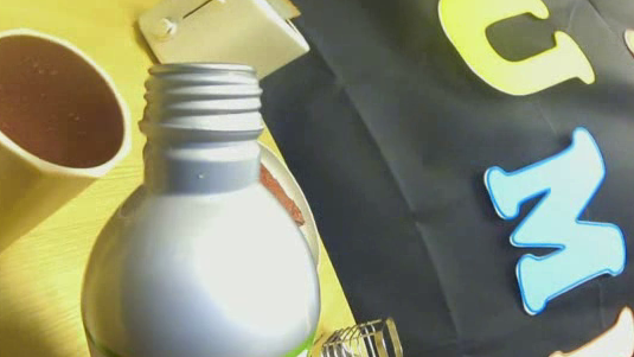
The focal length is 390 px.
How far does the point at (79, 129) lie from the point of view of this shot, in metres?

0.158 metres

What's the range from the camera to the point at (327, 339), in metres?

0.418 metres

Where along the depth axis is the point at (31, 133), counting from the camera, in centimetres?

16.2 centimetres

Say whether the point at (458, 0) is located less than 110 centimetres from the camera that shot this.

Yes

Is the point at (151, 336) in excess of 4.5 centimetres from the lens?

Yes

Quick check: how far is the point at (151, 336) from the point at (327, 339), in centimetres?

39.6 centimetres

